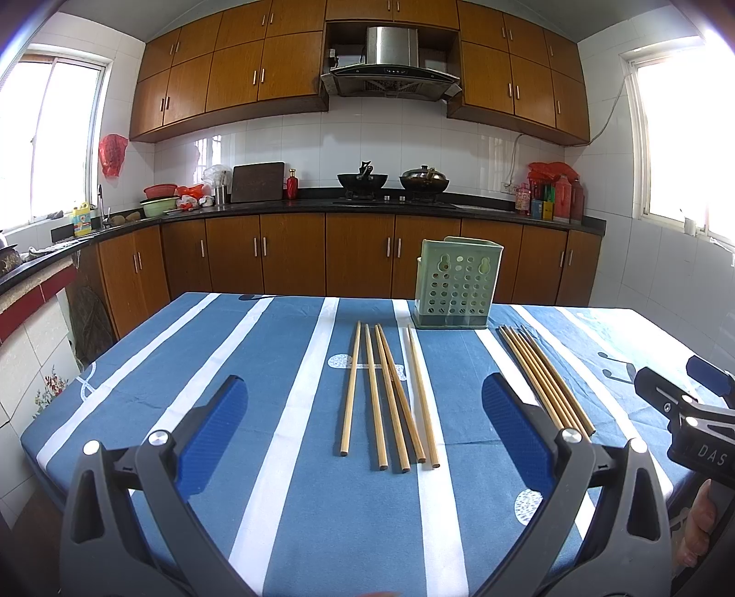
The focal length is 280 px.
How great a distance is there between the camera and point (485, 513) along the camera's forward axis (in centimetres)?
16.0

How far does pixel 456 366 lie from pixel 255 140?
2.220 metres

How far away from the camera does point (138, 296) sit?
4.333 ft

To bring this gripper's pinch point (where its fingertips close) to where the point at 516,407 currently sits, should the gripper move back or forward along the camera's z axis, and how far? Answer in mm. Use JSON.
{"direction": "back", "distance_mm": 43}

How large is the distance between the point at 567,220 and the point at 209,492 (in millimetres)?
2323

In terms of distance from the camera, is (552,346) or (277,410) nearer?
(277,410)

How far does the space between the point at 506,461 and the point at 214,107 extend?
87.39 inches

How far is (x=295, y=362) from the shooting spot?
0.356 m

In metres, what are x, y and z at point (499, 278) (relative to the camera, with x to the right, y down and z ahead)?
(0.828, -0.133, 1.627)

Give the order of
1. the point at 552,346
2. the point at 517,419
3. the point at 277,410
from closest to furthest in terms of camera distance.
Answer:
the point at 517,419, the point at 277,410, the point at 552,346

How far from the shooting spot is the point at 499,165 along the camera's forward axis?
1.887 m

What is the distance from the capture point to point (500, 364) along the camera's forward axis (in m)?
0.361

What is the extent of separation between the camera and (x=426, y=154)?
1881 millimetres

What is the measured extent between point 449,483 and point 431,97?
2230 millimetres

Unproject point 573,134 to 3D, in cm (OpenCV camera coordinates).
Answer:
(156.7, -124.7, 141.9)

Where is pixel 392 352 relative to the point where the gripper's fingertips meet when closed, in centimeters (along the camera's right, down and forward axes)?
(3.6, 3.8, 26.0)

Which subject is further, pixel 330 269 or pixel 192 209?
pixel 192 209

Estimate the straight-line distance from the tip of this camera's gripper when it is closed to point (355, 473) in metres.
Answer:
0.135

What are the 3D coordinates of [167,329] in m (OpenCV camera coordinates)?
(-0.349, 0.052, 0.403)

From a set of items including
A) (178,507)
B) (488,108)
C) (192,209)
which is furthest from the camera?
(192,209)

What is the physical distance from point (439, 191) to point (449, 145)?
0.537 m

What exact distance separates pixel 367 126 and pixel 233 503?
219.5 cm

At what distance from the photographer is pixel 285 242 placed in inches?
60.92

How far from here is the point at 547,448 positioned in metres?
0.063

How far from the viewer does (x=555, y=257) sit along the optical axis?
156.3 cm

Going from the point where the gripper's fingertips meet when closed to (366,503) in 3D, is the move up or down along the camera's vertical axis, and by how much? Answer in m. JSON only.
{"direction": "down", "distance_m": 0.123}

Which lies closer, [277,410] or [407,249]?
[277,410]
